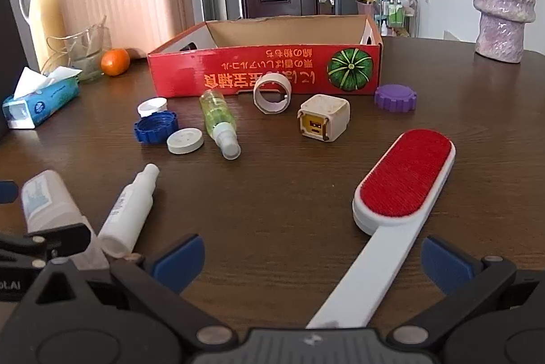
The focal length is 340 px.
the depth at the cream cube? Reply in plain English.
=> Measured from the camera, the cream cube is 327 millimetres away.
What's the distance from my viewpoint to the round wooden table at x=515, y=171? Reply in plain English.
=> The distance between the lens and the round wooden table is 290 millimetres.
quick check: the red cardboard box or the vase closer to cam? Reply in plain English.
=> Of the red cardboard box and the vase, the one in front from the camera's view is the red cardboard box.
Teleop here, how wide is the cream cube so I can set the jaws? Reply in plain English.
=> A gripper closing on the cream cube needs an opening of about 56 millimetres.
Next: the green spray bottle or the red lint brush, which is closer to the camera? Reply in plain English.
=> From the camera's viewpoint, the closer of the green spray bottle and the red lint brush is the red lint brush.
